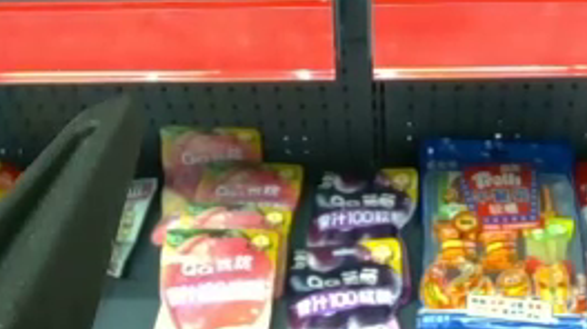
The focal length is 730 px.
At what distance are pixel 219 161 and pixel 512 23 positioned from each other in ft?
1.720

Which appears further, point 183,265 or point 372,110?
point 372,110

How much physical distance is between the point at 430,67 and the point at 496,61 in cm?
3.2

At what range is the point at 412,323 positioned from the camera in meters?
0.658

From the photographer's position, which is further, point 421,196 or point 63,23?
point 421,196

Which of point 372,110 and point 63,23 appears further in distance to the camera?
point 372,110

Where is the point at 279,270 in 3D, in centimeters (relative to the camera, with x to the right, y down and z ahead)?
(-1.0, 10.0, 69.7)

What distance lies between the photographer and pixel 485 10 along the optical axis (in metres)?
0.332

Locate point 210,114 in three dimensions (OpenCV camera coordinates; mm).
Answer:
(-87, -54, 815)

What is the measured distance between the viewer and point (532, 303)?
2.070 ft

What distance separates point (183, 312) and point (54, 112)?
30.6 cm

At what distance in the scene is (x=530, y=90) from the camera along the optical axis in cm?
73.6

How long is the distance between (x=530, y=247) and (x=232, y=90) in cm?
34.9

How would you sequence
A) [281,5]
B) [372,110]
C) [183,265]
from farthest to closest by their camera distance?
[372,110], [183,265], [281,5]

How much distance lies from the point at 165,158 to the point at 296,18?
0.511 metres

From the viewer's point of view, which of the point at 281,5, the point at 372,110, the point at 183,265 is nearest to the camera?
the point at 281,5

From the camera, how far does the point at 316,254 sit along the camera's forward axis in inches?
28.33

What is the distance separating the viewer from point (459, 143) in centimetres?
77.0

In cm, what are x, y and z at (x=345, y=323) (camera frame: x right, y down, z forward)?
(5.0, 14.3, 65.6)

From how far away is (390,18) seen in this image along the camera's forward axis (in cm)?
33.9

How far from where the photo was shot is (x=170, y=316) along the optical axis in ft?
2.248

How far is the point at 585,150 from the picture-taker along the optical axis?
30.62 inches

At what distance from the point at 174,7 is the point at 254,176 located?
1.490 ft
